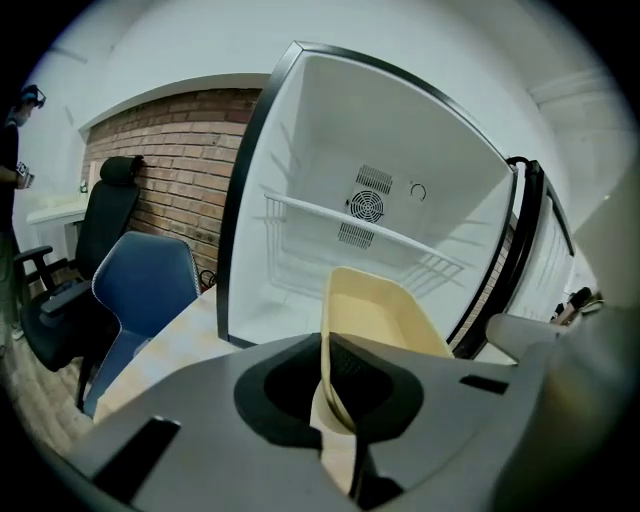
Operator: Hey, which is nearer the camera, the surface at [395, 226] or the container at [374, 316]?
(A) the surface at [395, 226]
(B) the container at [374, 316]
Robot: B
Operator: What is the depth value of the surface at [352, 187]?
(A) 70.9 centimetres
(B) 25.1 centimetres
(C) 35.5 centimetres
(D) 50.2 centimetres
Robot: C
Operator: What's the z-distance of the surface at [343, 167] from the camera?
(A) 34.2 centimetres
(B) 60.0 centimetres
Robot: A
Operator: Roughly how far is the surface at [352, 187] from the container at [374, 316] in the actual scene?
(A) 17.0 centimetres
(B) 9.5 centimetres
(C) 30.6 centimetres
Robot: C
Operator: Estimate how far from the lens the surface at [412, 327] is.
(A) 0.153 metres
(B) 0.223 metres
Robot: A
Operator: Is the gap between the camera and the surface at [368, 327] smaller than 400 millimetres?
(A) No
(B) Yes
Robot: B
